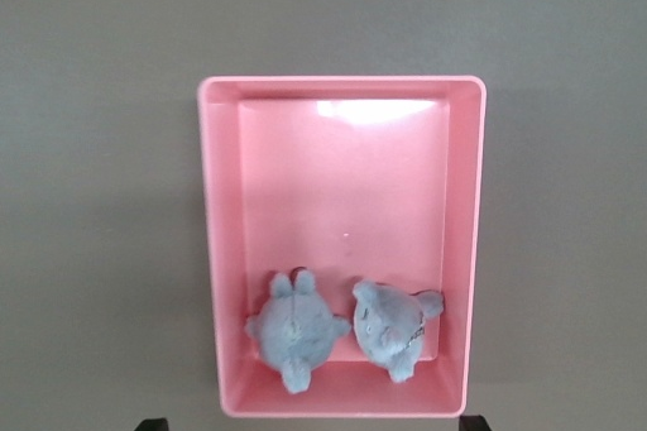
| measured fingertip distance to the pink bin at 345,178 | 15.0in |
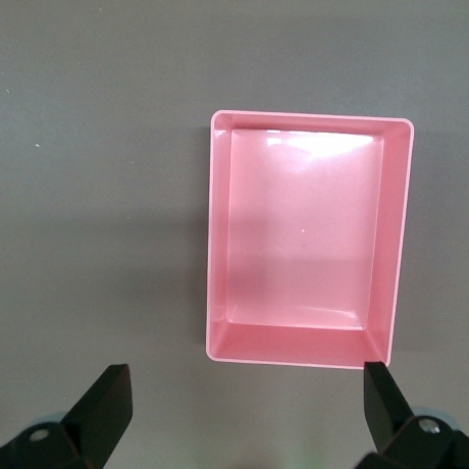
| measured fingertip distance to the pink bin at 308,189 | 16.9in |
